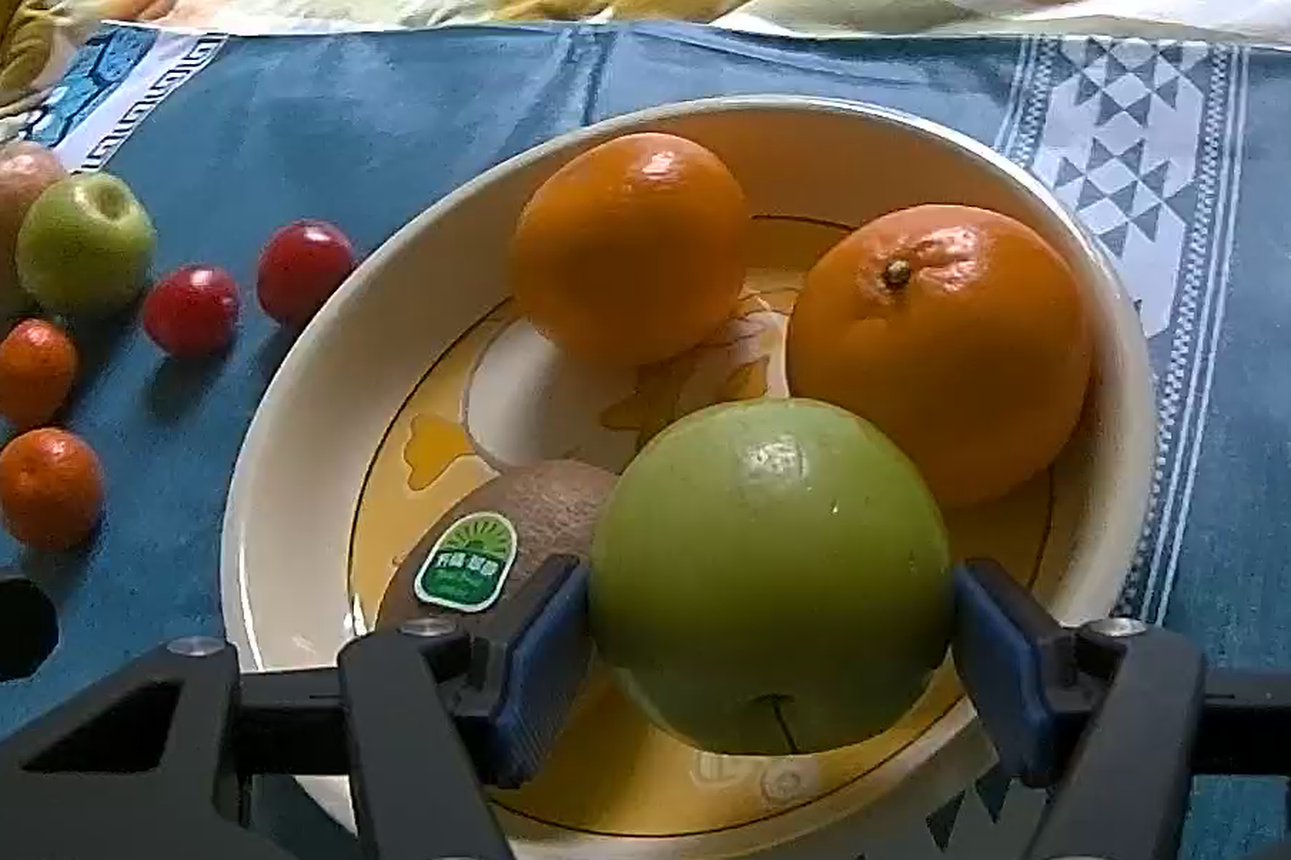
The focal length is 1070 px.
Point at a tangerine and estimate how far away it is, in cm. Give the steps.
Pixel: (943, 321)
Edge pixels: (829, 249), (1073, 430)
Size in the image = sqrt((1073 - 829)^2 + (430 - 249)^2) = 304 px
Real size ≈ 5.8 cm
Distance = focal length * real size / size in the image = 1070 * 5.8 / 304 = 20.4 cm
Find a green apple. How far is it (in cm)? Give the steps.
Pixel: (768, 559)
Edge pixels: (591, 576), (950, 576)
Size in the image = 950 - 591 = 359 px
Real size ≈ 4.5 cm
Distance = focal length * real size / size in the image = 1070 * 4.5 / 359 = 13.4 cm
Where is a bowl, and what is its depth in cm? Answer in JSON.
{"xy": [411, 385], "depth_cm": 27.0}
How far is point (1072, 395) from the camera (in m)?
0.190
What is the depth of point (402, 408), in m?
0.267
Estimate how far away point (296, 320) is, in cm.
30.5
